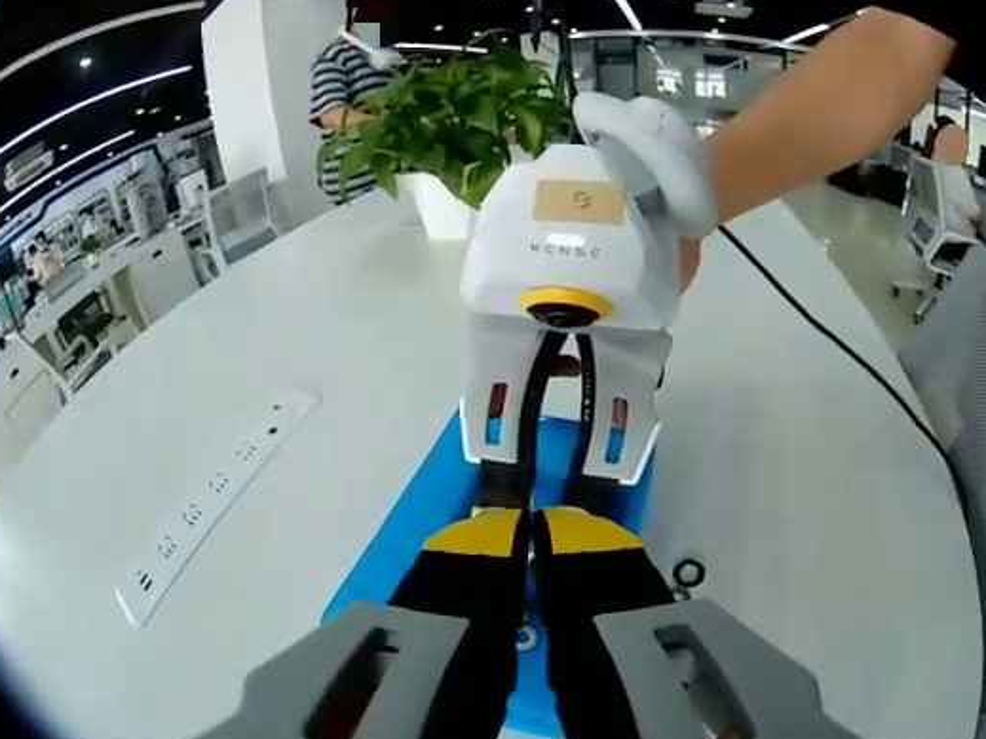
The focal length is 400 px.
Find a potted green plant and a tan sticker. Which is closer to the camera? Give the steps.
Potted green plant: pixel (455, 118), depth ~ 47.8 cm
Tan sticker: pixel (565, 202), depth ~ 10.7 cm
Compare the depths: 10.7 < 47.8
Answer: tan sticker
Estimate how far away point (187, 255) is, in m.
1.683
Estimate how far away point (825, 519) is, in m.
0.185
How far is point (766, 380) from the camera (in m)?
0.303
